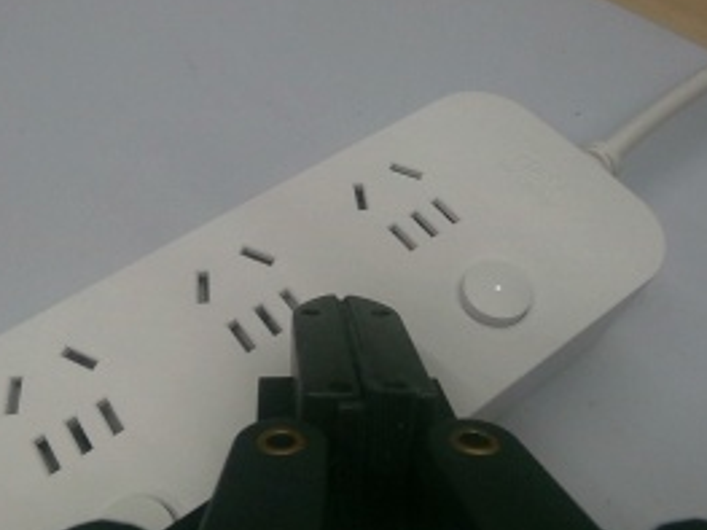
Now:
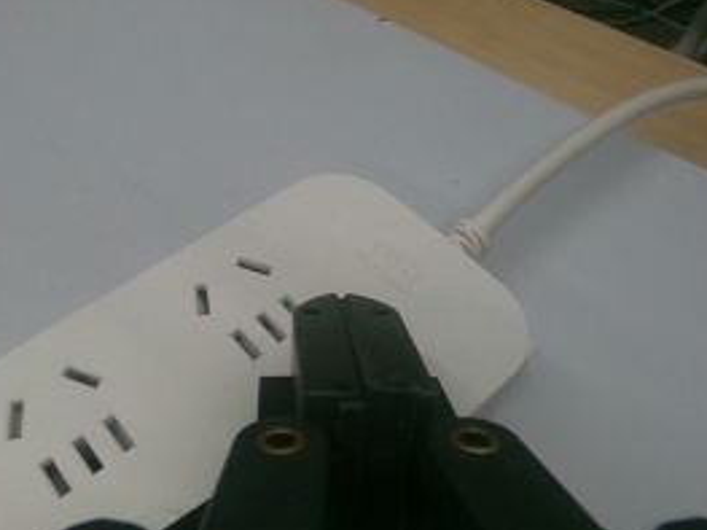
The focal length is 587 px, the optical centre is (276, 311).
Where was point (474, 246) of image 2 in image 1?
[607, 165]
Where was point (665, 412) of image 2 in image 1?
out of view
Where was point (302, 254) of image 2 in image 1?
[448, 163]
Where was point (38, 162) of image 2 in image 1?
[173, 80]
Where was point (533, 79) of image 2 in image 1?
[650, 19]
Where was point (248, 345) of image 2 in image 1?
[402, 239]
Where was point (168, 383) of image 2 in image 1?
[332, 267]
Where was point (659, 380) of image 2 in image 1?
out of view
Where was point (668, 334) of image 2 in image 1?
out of view
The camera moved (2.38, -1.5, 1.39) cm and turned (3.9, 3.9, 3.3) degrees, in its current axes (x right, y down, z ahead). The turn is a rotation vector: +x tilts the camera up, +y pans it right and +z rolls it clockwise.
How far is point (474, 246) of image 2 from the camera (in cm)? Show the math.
Match in image 1: (607, 165)
Lens distortion: small
Corrected for the turn = (607, 165) rotated by (-3.9, -3.9, -3.3) degrees = (544, 194)
Disparity in x = 544 - 474 = 70 px
Pixels from centre = 544 - 276 = 268 px
Depth = (focal length * move right - pixels from centre * move ahead) / disparity = (587 * 2.38 - 268 * 1.39) / 70 = (1397.06 - 372.52) / 70 = 1024.54 / 70 = 14.6 cm
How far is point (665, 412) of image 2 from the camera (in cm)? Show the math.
Match in image 1: out of view, so can't triangulate
Estimated depth ≈ 14.5 cm
